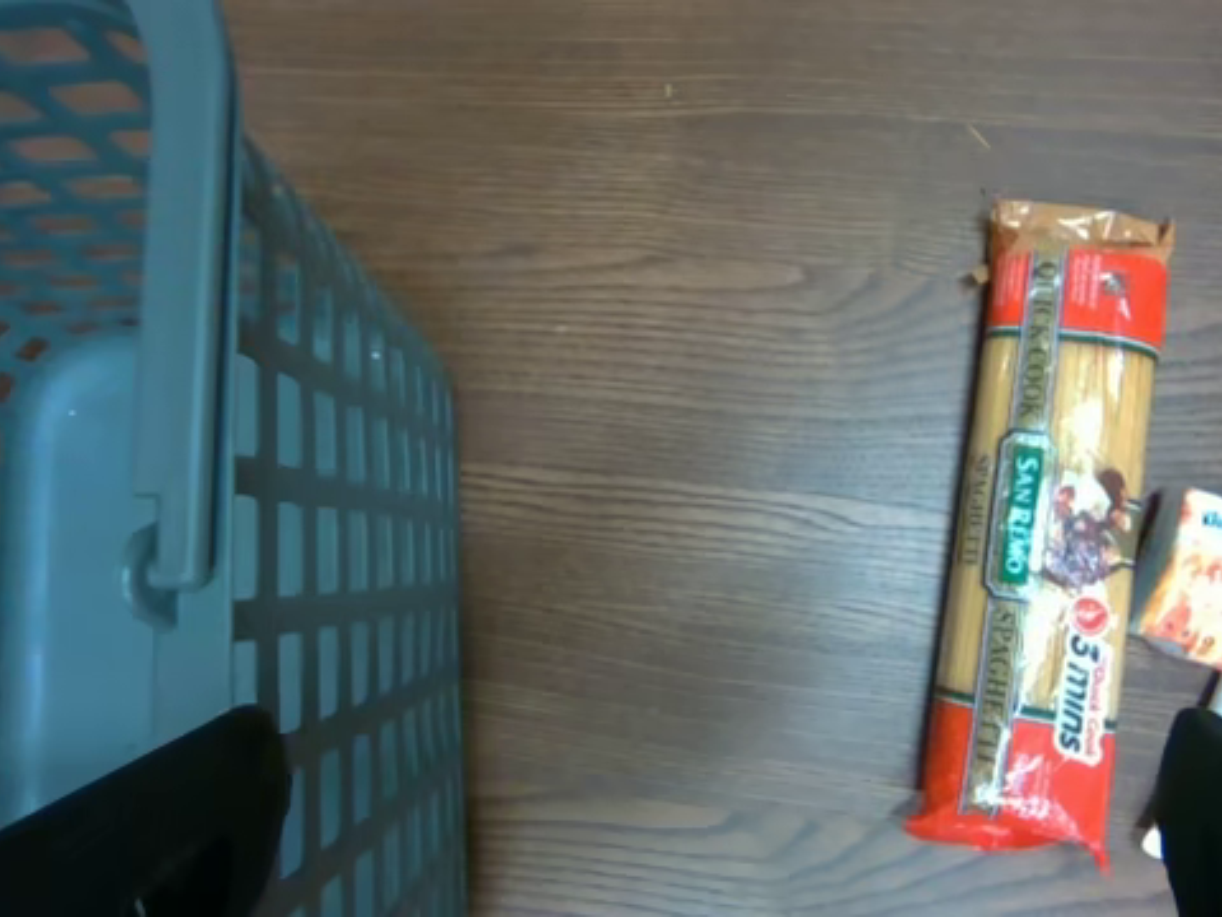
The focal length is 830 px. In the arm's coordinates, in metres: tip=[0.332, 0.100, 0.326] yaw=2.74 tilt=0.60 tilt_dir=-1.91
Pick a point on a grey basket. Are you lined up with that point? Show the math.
Grey basket: pixel (179, 505)
Going straight down, the gripper lands at: (737, 620)
Error right in the picture ≈ -0.104 m
Error up in the picture ≈ 0.033 m
Picture right, in the arm's axes = (cos(yaw), sin(yaw)) = (cos(2.74), sin(2.74)) = (-0.920, 0.391)
Picture up, in the arm's axes = (-sin(yaw), cos(yaw)) = (-0.391, -0.920)
Move = error right * picture right + error up * picture up = -0.104 * (-0.920, 0.391) + 0.033 * (-0.391, -0.920) = (0.083, -0.071) m
Target = tip + move = (0.332, 0.100) + (0.083, -0.071) = (0.415, 0.029) m
Distance to move = sqrt(0.083^2 + (-0.071)^2) = 0.109 m
Lined up (within 0.02 m)? 0.109 >= 0.02, so no
